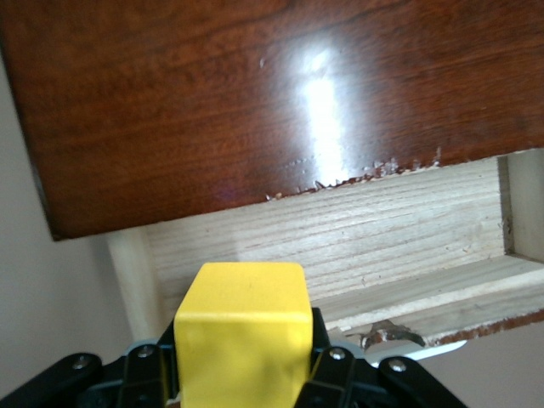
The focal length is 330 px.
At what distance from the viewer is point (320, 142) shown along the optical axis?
0.170 m

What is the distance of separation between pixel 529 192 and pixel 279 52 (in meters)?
0.242

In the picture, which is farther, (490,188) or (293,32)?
(490,188)

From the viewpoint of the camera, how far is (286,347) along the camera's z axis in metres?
0.116

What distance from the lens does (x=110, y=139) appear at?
0.520ft

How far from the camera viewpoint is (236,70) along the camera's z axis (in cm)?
16.2

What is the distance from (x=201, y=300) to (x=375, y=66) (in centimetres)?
14.2

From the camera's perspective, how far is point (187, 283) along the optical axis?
0.254 metres

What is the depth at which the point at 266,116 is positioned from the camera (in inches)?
6.52

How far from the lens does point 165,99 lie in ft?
0.522

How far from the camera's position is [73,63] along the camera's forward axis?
0.153m

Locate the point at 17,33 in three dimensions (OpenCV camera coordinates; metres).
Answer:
(-0.117, -0.078, 0.149)

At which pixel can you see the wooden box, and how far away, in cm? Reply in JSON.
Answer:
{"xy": [237, 101], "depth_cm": 16.3}

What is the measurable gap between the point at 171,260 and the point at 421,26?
22.1 centimetres

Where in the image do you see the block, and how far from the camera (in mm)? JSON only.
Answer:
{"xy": [242, 336], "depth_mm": 115}

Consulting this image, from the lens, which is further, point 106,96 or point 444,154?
point 444,154

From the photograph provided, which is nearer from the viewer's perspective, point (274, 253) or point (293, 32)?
point (293, 32)

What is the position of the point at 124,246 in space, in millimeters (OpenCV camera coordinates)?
(-98, 27, 214)

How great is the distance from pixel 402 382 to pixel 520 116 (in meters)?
0.168
